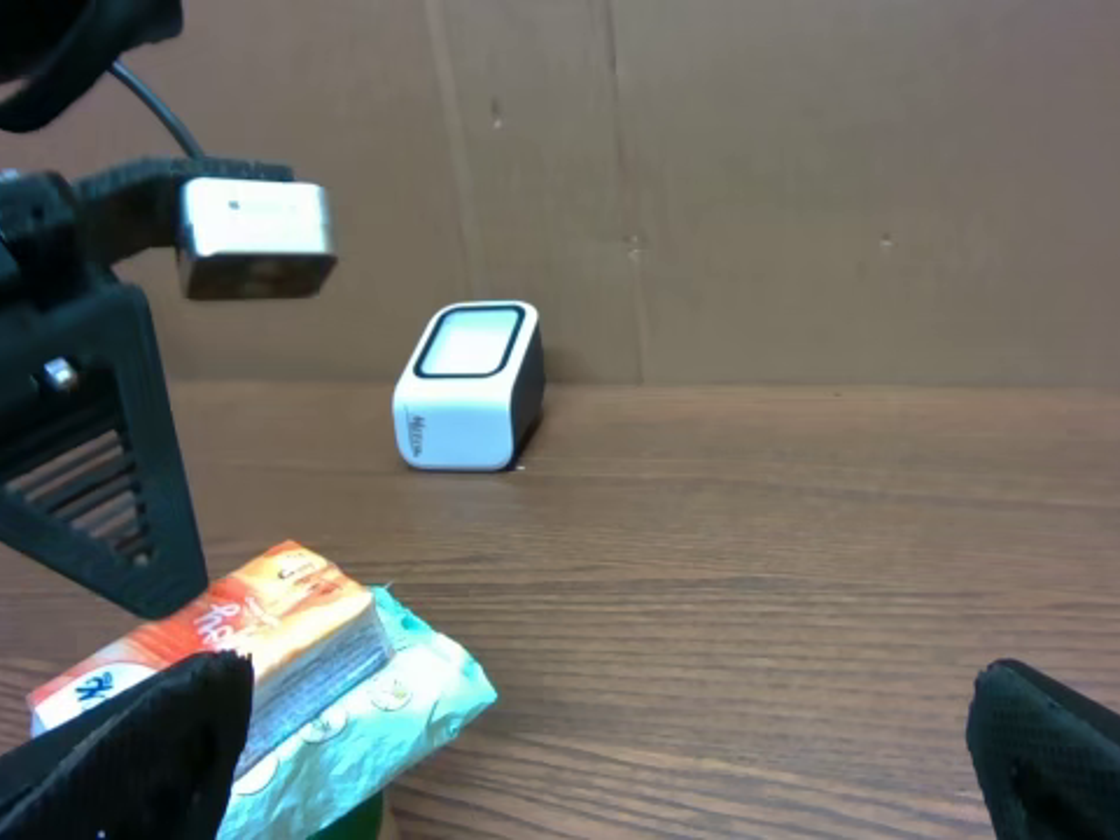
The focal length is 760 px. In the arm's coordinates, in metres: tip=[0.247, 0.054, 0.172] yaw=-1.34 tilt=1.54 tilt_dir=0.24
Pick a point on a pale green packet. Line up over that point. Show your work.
Pale green packet: pixel (402, 712)
Going straight down, the gripper lands: below the image
Offset right in the image: about -0.067 m
Offset up in the image: about 0.081 m
Image right, in the arm's axes = (cos(yaw), sin(yaw)) = (cos(-1.34), sin(-1.34)) = (0.229, -0.973)
Image up, in the arm's axes = (-sin(yaw), cos(yaw)) = (0.973, 0.229)
Move = offset right * image right + offset up * image up = -0.067 * (0.229, -0.973) + 0.081 * (0.973, 0.229) = (0.063, 0.084) m
New position = tip + move = (0.247, 0.054) + (0.063, 0.084) = (0.310, 0.138) m
Distance to move = sqrt(0.063^2 + 0.084^2) = 0.105 m
Already lined up (within 0.02 m)? 0.105 >= 0.02, so no
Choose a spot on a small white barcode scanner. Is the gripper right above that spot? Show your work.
Small white barcode scanner: pixel (470, 388)
Going straight down, the gripper lands: below the image
Offset right in the image: about -0.114 m
Offset up in the image: about 0.406 m
Image right, in the arm's axes = (cos(yaw), sin(yaw)) = (cos(-1.34), sin(-1.34)) = (0.229, -0.973)
Image up, in the arm's axes = (-sin(yaw), cos(yaw)) = (0.973, 0.229)
Move = offset right * image right + offset up * image up = -0.114 * (0.229, -0.973) + 0.406 * (0.973, 0.229) = (0.369, 0.204) m
New position = tip + move = (0.247, 0.054) + (0.369, 0.204) = (0.616, 0.258) m
Distance to move = sqrt(0.369^2 + 0.204^2) = 0.422 m
Lined up (within 0.02 m)? 0.422 >= 0.02, so no
